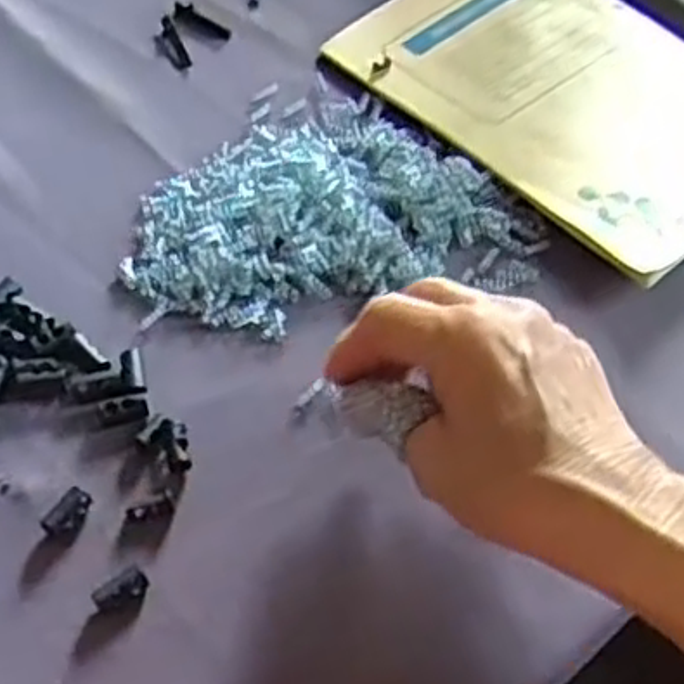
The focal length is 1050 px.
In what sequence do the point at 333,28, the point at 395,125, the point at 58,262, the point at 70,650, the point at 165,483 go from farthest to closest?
the point at 333,28, the point at 395,125, the point at 58,262, the point at 165,483, the point at 70,650

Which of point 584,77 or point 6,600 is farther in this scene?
point 584,77

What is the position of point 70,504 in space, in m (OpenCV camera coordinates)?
(-0.095, 0.057, 0.369)

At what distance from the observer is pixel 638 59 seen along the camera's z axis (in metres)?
0.532

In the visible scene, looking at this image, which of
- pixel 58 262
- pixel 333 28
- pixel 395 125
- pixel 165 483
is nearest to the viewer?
pixel 165 483

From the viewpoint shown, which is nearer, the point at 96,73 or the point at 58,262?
the point at 58,262

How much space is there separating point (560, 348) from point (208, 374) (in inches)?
5.81

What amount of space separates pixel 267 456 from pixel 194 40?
24.9 cm

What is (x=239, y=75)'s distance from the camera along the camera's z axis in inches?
20.62

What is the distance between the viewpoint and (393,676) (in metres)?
0.342

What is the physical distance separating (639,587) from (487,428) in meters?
0.063

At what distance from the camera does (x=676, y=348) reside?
43.8 centimetres

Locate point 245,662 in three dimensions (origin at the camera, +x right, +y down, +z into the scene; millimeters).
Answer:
(-32, 106, 344)

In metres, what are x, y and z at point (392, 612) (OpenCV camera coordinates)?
(0.017, 0.092, 0.352)

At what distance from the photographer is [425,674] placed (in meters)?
0.342

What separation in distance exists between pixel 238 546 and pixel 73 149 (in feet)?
0.709

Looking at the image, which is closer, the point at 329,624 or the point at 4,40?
the point at 329,624

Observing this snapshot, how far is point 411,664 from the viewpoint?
344 millimetres

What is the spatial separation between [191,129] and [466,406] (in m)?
0.240

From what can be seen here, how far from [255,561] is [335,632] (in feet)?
0.123

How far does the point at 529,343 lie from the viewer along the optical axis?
318mm

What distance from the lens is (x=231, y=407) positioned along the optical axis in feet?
1.316

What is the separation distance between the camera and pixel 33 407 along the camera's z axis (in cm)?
39.4
